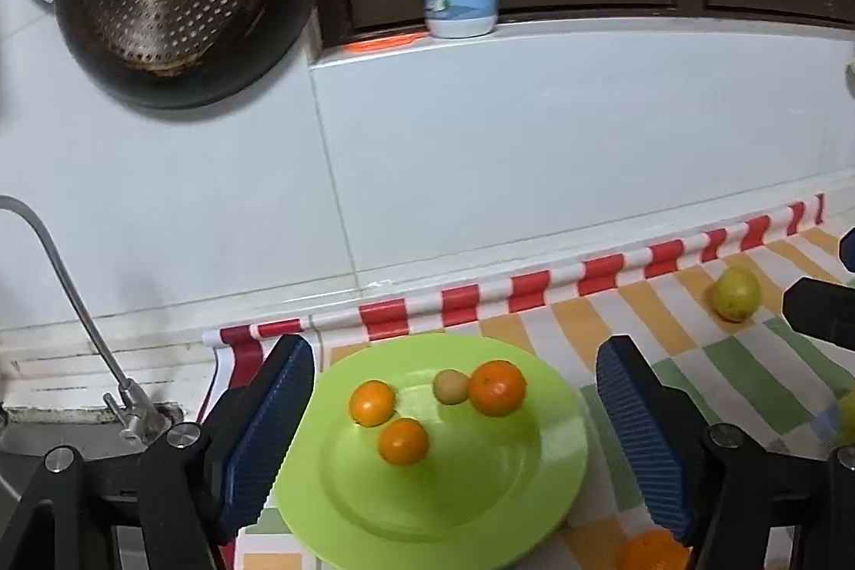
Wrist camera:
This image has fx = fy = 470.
Before I pick it up, is the large orange at (496, 385) wider than 6 centimeters? (Y/N) N
Which sits in front relative to the camera, the green plate at (492, 489) or the small yellow fruit at (736, 295)? green plate
Next, the distance between the small yellow fruit at (736, 295) and the large orange at (496, 385). Report lengths in centimeters. Roughly is fine. Leave out the unit. 23
